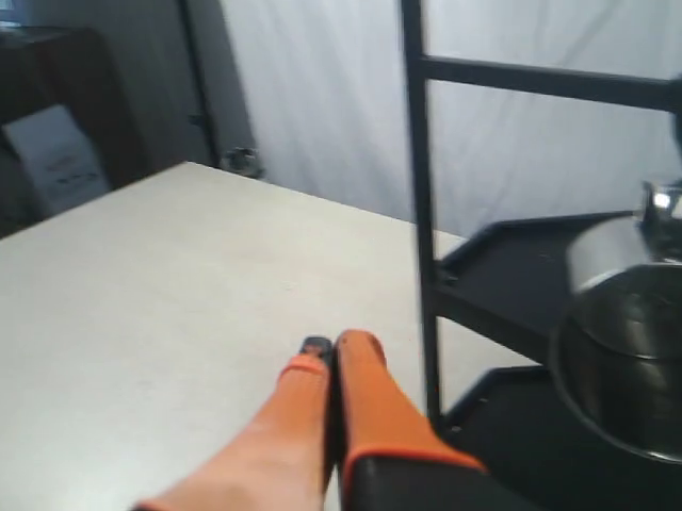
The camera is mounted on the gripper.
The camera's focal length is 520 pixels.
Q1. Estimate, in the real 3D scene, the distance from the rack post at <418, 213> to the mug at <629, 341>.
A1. 13.6 cm

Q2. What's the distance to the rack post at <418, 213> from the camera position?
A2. 33.4 cm

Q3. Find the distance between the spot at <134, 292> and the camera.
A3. 70.3 cm

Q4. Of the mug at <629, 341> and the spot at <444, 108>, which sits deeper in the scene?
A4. the spot at <444, 108>

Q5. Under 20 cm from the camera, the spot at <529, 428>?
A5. no

